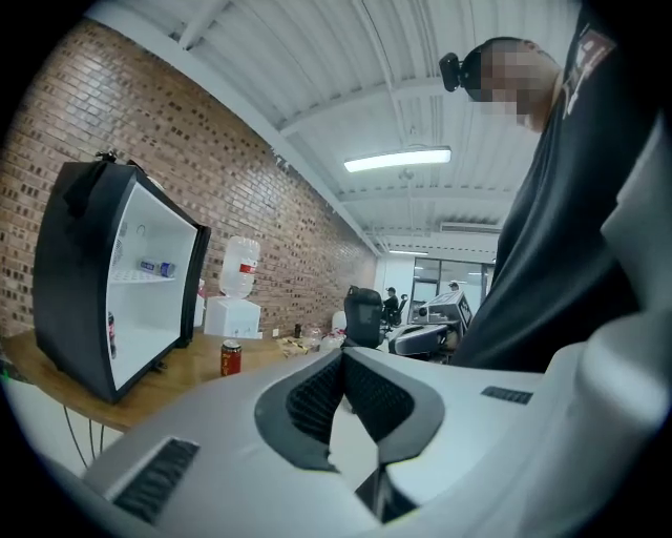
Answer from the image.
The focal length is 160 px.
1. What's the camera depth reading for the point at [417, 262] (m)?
The point at [417, 262] lies at roughly 4.66 metres from the camera.
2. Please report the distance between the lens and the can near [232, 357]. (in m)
Along the camera's viewing axis, the can near [232, 357] is 0.41 metres out.
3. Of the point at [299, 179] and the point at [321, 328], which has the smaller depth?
Checking the point at [299, 179] against the point at [321, 328], the one with less depth is the point at [299, 179].
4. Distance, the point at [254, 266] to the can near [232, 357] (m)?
The actual distance between the point at [254, 266] and the can near [232, 357] is close to 0.83 metres.
